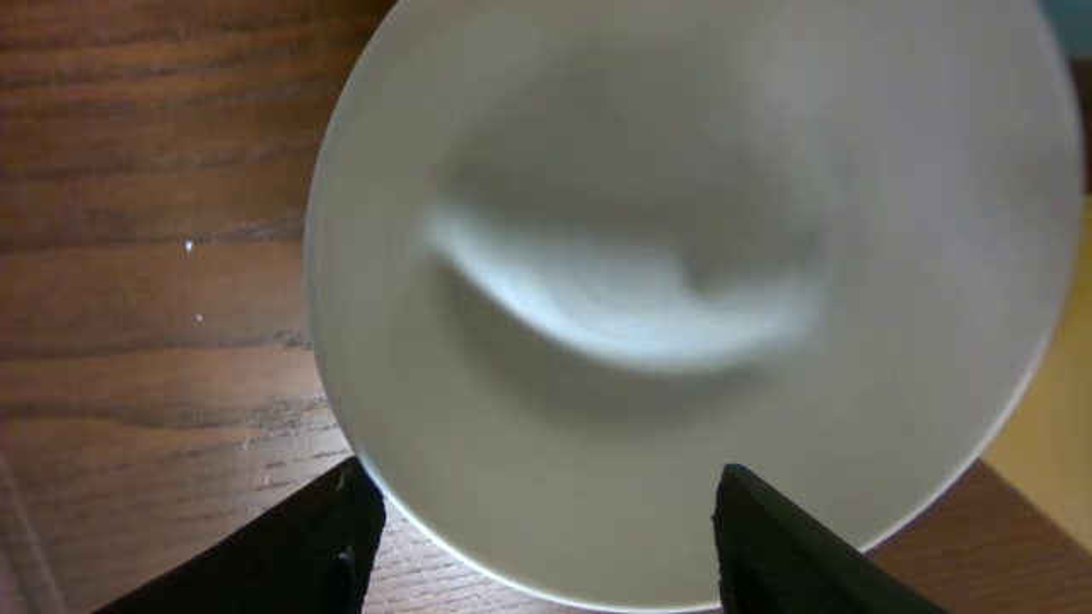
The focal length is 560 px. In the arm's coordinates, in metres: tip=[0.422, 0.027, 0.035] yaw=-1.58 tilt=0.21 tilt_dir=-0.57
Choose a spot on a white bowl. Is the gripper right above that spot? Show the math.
White bowl: pixel (695, 215)
Spot straight below the gripper: (526, 432)
Error right in the picture: about 0.039 m
Error up in the picture: about 0.046 m
Picture right, in the arm's axes = (cos(yaw), sin(yaw)) = (cos(-1.58), sin(-1.58)) = (-0.009, -1.000)
Picture up, in the arm's axes = (-sin(yaw), cos(yaw)) = (1.000, -0.009)
Move = error right * picture right + error up * picture up = 0.039 * (-0.009, -1.000) + 0.046 * (1.000, -0.009) = (0.046, -0.039) m
Goal = tip + move = (0.422, 0.027) + (0.046, -0.039) = (0.468, -0.012) m
Distance to move = sqrt(0.046^2 + (-0.039)^2) = 0.060 m
Lined up (within 0.02 m)? 0.060 >= 0.02, so no
